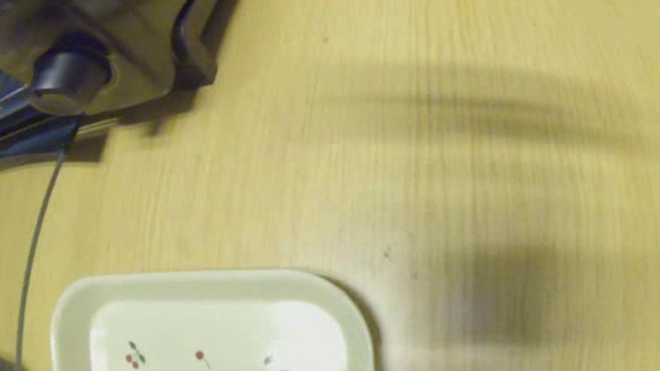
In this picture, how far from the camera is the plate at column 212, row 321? ~15.0 cm
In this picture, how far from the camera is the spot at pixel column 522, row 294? ~13.3 cm
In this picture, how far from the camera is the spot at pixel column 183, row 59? ~18.1 cm
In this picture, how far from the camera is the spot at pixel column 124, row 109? ~21.8 cm
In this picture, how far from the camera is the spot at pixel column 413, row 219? ~15.3 cm
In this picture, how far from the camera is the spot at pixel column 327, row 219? ~16.1 cm
